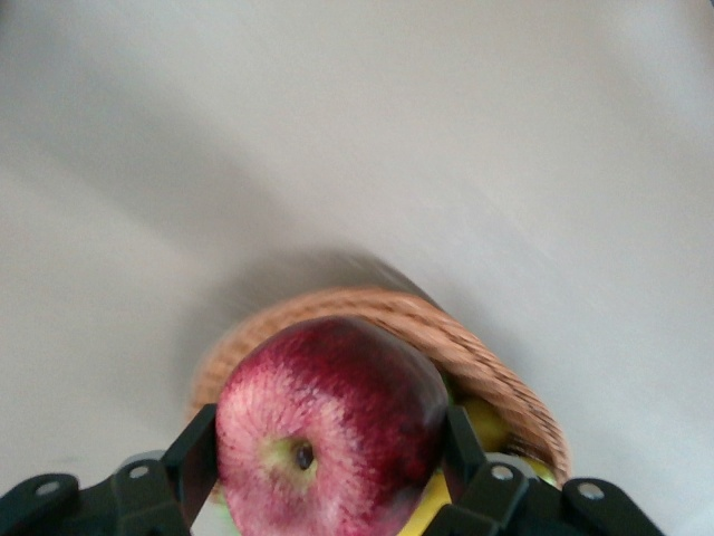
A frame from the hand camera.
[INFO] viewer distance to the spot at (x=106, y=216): 323 mm
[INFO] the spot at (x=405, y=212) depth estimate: 349 mm
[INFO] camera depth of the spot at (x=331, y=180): 334 mm
